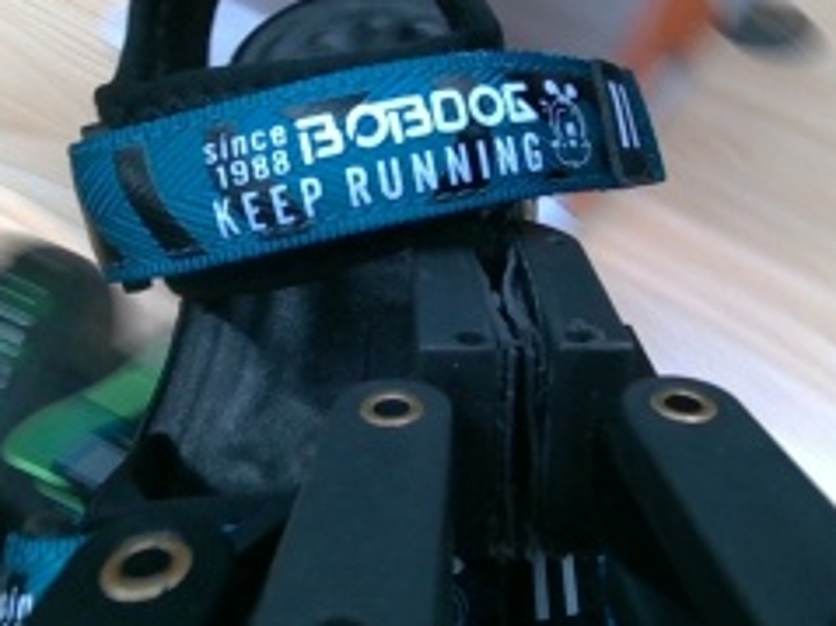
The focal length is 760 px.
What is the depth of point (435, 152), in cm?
9.9
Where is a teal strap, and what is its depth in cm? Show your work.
Location: (379, 148)
Opposite edges: (348, 70), (379, 228)
Apparent size = √((379 − 348)² + (228 − 70)²) = 161 px
Actual size ≈ 2.1 cm
Depth = focal length × actual size ÷ apparent size = 760 × 2.1 ÷ 161 = 9.9 cm
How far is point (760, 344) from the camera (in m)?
0.27
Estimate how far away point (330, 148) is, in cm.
9.8
